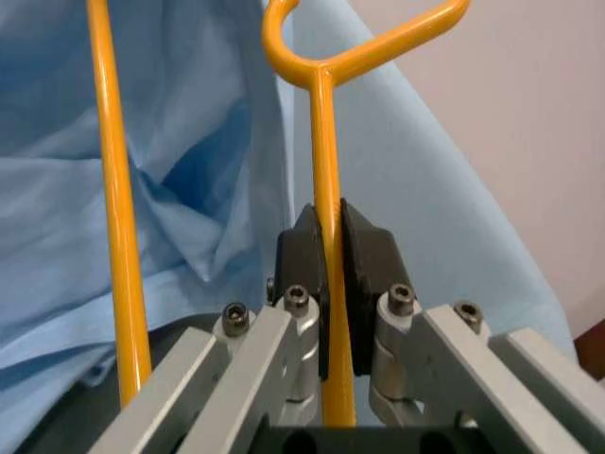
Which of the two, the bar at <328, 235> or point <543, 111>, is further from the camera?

point <543, 111>

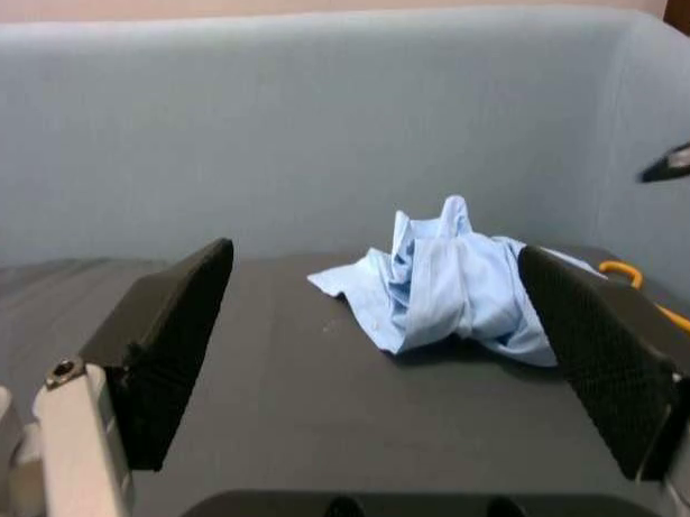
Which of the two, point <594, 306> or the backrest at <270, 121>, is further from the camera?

backrest at <270, 121>

